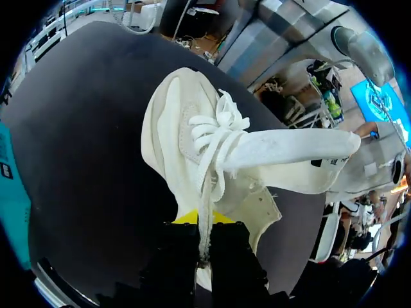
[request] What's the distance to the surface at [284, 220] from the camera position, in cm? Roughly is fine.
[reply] 34 centimetres.
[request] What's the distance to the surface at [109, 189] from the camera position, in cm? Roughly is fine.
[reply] 20 centimetres.
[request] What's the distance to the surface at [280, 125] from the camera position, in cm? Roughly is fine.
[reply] 43 centimetres.
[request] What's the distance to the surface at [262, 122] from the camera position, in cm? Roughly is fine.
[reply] 38 centimetres.
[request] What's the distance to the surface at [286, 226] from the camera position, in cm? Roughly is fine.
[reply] 33 centimetres.
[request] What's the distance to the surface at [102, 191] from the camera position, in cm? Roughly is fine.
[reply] 19 centimetres.
